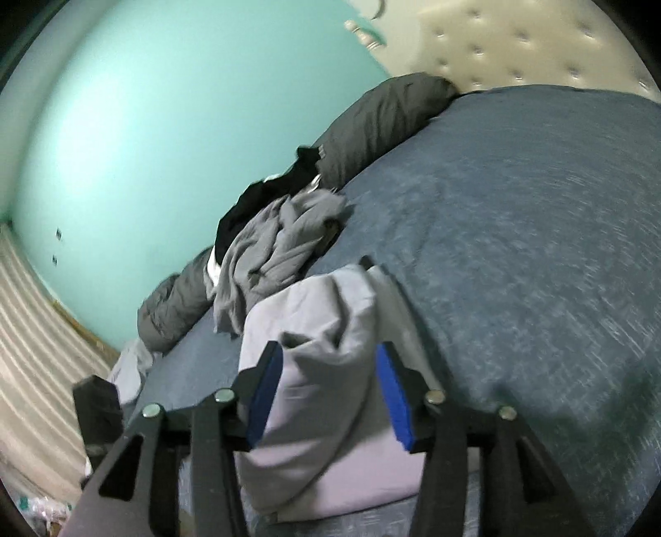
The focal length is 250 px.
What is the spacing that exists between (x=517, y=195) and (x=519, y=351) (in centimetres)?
22.8

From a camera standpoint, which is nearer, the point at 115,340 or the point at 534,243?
the point at 534,243

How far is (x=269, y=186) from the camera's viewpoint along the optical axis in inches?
28.49

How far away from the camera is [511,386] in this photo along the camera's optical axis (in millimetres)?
153

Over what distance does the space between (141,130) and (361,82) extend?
3.399 ft

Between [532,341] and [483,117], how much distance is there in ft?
1.852

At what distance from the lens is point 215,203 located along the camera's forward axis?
1063 mm

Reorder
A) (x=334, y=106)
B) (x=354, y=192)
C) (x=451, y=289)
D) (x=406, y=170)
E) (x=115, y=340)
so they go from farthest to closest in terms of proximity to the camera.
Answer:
(x=115, y=340) → (x=334, y=106) → (x=354, y=192) → (x=406, y=170) → (x=451, y=289)

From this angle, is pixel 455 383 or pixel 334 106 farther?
pixel 334 106

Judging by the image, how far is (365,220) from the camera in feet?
1.792

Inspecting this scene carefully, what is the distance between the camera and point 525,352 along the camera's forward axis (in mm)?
161

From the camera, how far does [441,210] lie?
1.231ft

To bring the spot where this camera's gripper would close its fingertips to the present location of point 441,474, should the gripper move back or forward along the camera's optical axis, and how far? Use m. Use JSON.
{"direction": "back", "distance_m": 0.083}

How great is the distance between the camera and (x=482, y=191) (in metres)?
0.324

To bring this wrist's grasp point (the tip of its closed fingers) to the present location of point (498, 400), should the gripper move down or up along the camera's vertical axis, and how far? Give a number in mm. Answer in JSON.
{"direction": "down", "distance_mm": 55}

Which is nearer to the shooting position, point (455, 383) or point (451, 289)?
point (455, 383)

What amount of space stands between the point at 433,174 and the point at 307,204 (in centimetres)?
34.4

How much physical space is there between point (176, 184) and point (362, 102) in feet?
2.926

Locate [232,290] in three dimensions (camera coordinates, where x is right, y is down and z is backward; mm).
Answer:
(-233, 13, -579)

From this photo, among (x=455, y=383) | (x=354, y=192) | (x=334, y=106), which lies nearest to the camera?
(x=455, y=383)

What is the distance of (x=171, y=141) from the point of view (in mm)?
862

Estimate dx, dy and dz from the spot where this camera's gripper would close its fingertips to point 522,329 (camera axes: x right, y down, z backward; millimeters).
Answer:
(168, 3, -46)

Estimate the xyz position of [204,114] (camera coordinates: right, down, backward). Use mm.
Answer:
(-554, -748, -832)

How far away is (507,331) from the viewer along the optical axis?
187mm

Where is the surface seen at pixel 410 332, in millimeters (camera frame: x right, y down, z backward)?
(81, 48, -247)

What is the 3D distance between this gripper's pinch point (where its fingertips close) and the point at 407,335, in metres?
0.138

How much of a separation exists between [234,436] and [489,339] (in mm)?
219
